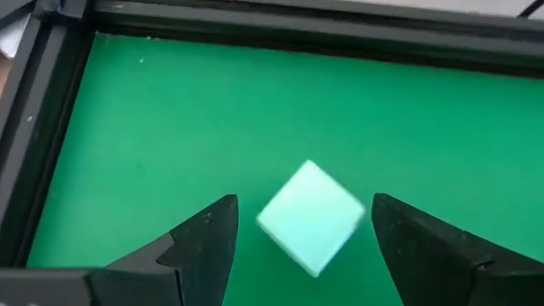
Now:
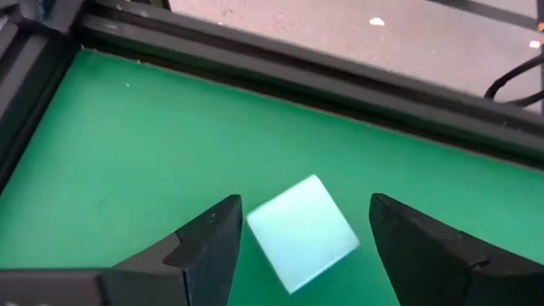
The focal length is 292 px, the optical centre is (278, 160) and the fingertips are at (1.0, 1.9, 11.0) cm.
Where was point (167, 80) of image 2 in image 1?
[177, 52]
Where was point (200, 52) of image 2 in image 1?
[202, 17]
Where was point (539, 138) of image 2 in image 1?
out of view
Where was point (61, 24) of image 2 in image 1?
[76, 11]
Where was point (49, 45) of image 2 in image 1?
[68, 34]
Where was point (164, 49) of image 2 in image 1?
[168, 19]
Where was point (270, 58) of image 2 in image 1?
[267, 11]
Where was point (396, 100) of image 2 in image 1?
[395, 32]
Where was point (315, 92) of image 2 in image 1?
[314, 37]
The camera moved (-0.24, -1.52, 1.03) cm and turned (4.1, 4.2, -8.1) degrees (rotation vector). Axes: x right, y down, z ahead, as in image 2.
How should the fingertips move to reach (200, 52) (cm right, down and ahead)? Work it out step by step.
In image 1: (202, 17)
Lens distortion: small
Without the rotation = (202, 17) rotated by (-4.1, -4.2, 8.1) degrees = (201, 29)
Disparity in y = 29 - 52 = -23 px
Pixels from centre = 29 - 160 = -131 px
Depth = (focal length * move down - pixels from centre * move ahead) / disparity = (292 * (-1.52) - (-131) * 1.03) / (-23) = (-443.84 - (-134.93)) / (-23) = -308.91 / (-23) = 13.4 cm
Right of the camera = (x - centre x) * depth / focal length = (200 - 278) * 13.4 / 292 = -3.6 cm
Down from the camera = (y - centre y) * depth / focal length = (52 - 160) * 13.4 / 292 = -5.0 cm
Offset = (right, down, depth) - fingertips = (-3.6, -5.0, 13.4) - (1.0, 1.9, 11.0) = (-4.6, -6.9, 2.4) cm
Between the fingers? no
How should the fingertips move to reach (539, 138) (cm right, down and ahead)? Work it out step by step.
In image 1: out of view, so can't triangulate
Depth ~ 13.3 cm
Right of the camera ~ 12.1 cm
Down from the camera ~ -1.0 cm
Offset = (right, down, depth) - fingertips = (12.1, -1.0, 13.3) - (1.0, 1.9, 11.0) = (11.1, -2.9, 2.3) cm
Between the fingers? no
